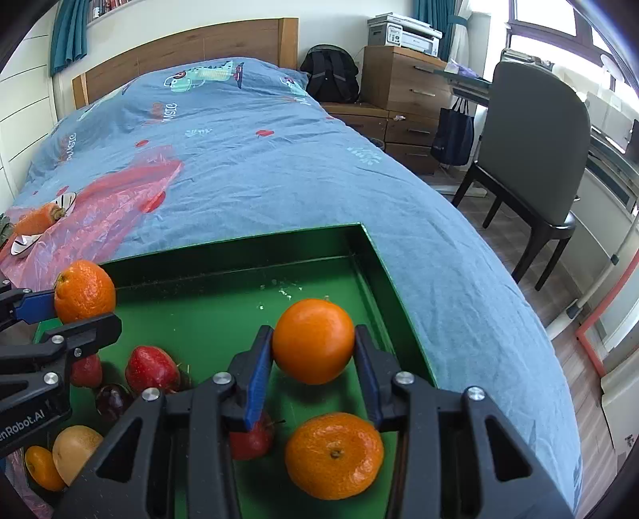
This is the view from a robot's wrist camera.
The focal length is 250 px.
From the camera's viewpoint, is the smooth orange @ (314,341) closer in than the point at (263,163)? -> yes
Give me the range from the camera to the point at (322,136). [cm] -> approximately 46.2 cm
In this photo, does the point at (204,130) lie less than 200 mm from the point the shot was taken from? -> no
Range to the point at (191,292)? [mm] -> approximately 174 mm
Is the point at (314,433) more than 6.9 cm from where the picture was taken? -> yes
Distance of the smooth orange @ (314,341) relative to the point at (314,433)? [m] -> approximately 0.041 m
